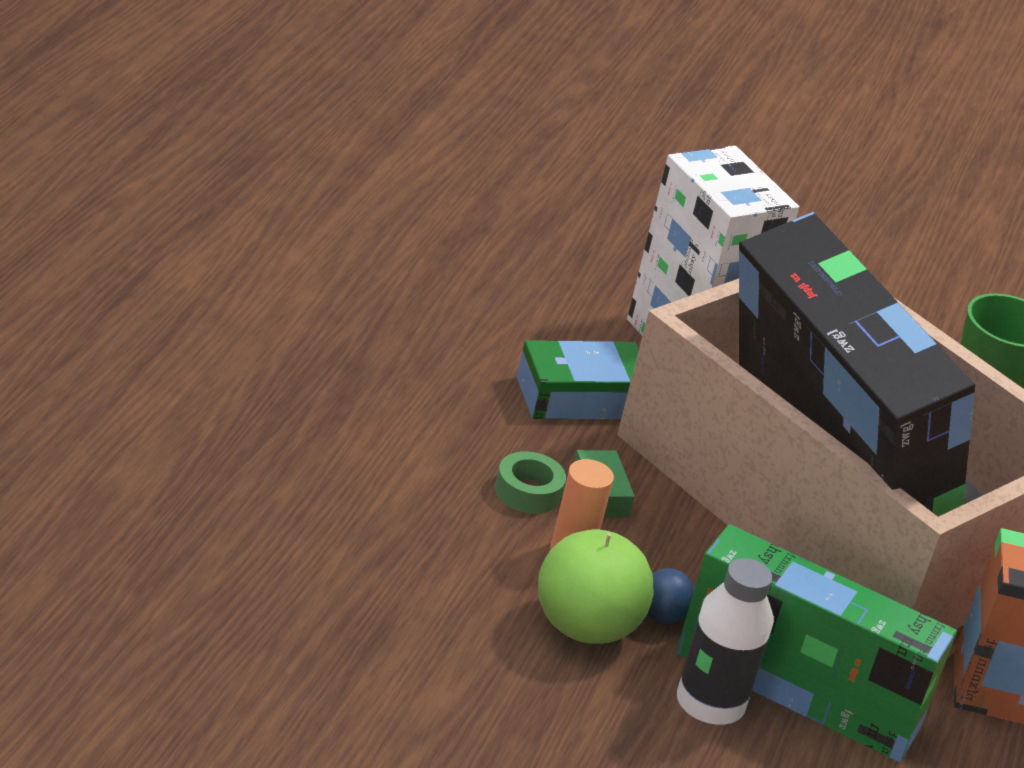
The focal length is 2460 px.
Figure out the length of the box located at (854, 360). Use metres.
0.24 meters
For my lab report, what is the width of the roll of tape located at (527, 493)? Use metres.
0.05 meters
